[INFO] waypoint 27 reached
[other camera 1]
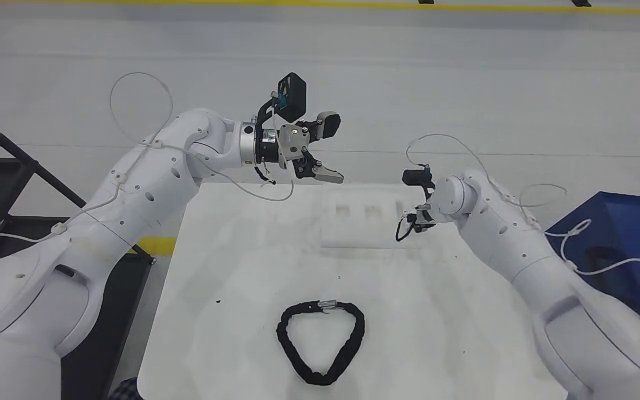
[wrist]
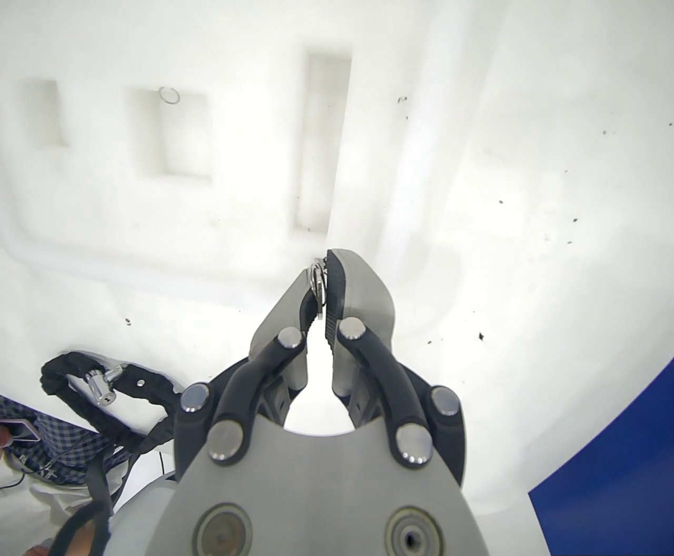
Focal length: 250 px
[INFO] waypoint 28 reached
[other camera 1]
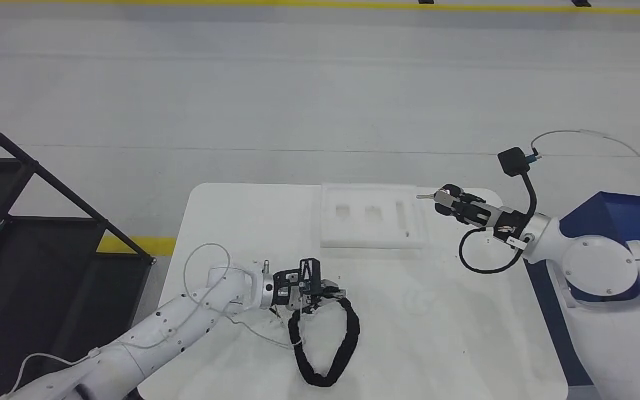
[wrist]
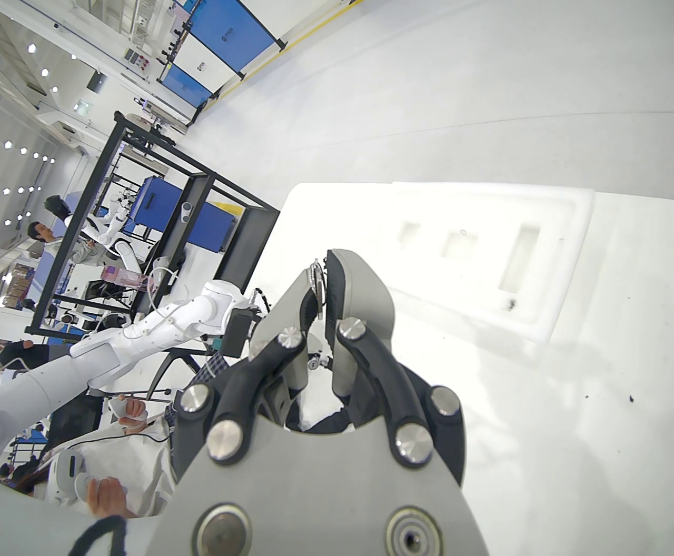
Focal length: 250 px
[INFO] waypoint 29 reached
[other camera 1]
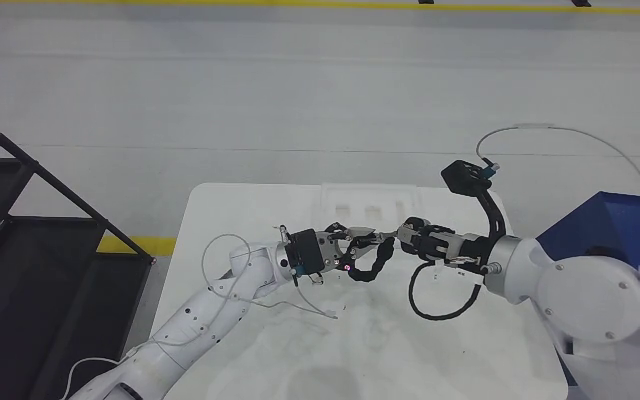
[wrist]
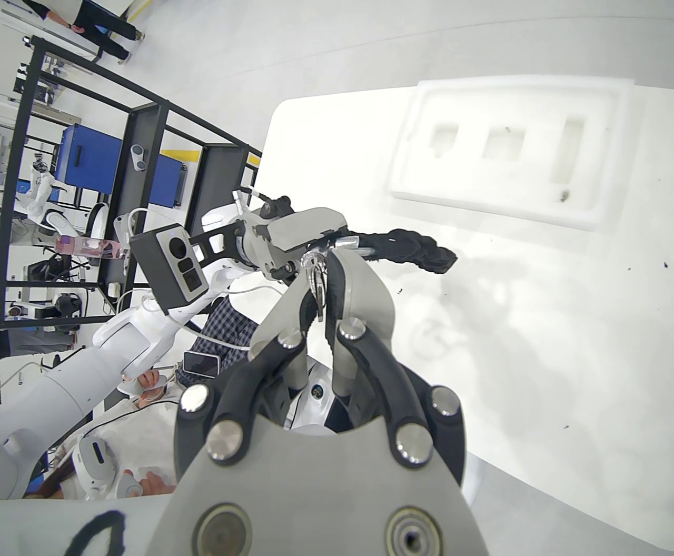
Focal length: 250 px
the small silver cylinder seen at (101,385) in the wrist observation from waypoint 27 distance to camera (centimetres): 27
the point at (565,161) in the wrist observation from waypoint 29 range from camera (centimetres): 32
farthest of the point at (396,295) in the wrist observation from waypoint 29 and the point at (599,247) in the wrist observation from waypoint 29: point at (396,295) in the wrist observation from waypoint 29
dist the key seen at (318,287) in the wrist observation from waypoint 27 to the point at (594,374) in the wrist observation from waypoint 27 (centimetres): 29
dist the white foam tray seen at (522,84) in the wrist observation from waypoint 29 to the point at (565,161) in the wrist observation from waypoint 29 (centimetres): 13
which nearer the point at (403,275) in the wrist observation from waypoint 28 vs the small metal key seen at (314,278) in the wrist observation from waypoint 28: small metal key seen at (314,278) in the wrist observation from waypoint 28
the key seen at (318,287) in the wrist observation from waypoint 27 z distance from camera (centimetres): 12
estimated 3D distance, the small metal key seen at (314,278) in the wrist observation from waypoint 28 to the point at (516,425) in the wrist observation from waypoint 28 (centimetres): 35
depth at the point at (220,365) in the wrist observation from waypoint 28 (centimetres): 85
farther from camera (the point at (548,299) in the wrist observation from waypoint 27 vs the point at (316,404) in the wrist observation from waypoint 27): point at (316,404) in the wrist observation from waypoint 27
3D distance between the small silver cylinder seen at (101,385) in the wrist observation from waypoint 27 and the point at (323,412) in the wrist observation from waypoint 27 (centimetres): 26
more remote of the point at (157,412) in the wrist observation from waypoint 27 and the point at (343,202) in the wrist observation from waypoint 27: point at (157,412) in the wrist observation from waypoint 27
